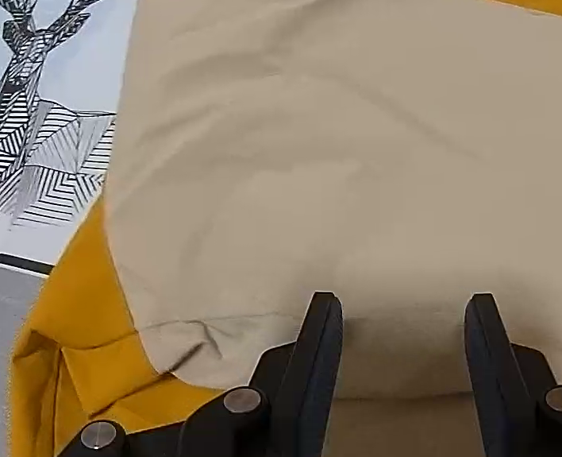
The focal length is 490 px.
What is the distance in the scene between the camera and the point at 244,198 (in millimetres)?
181

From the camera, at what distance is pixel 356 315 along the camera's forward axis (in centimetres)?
16.7

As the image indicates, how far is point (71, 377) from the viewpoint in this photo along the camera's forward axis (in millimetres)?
175

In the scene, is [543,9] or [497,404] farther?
[543,9]

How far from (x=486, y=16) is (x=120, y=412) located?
221mm

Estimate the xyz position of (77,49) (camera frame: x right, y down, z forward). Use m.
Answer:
(-0.124, -0.098, 0.256)

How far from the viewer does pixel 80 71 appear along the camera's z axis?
0.819 ft

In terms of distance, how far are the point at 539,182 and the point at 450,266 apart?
0.049 meters

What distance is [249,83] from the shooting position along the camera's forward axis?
0.621 ft

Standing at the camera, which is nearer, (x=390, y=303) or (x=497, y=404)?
(x=497, y=404)

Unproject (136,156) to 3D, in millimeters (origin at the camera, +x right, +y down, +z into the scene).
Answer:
(-59, -27, 190)

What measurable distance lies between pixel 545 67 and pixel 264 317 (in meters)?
0.153

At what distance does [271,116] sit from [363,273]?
0.069 metres

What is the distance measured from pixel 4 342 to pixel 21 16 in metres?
0.209

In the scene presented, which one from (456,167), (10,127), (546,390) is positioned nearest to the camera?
(546,390)

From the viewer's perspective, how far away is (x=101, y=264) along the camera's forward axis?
0.179 m

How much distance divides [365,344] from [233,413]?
89 mm

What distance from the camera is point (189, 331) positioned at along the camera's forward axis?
0.172m

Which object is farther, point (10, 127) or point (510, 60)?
point (10, 127)

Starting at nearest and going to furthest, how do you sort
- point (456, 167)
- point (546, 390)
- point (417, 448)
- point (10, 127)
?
point (546, 390), point (417, 448), point (456, 167), point (10, 127)

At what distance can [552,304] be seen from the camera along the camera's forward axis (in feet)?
0.503

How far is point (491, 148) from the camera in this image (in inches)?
6.82

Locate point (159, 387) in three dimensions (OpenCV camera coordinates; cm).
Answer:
(-4.7, 5.7, 16.9)
